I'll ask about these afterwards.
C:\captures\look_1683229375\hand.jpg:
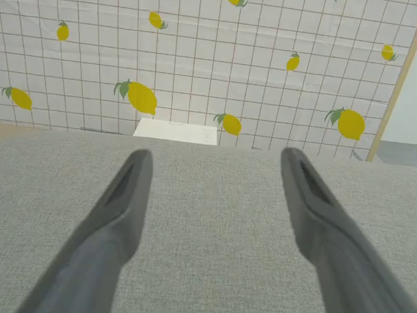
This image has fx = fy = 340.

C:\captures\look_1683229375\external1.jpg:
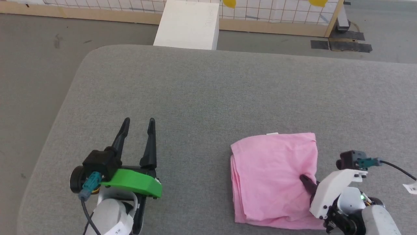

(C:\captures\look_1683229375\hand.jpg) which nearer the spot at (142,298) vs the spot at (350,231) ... the spot at (350,231)
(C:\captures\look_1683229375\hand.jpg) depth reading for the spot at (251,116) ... 94.4 centimetres
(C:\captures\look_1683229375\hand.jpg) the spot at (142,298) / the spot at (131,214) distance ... 17.2 centimetres
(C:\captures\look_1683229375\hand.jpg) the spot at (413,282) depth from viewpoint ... 27.2 centimetres
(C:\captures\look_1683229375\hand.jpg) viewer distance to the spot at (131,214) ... 8.8 centimetres
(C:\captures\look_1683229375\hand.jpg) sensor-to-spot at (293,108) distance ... 93.0 centimetres
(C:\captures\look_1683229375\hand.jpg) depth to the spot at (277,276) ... 26.3 centimetres
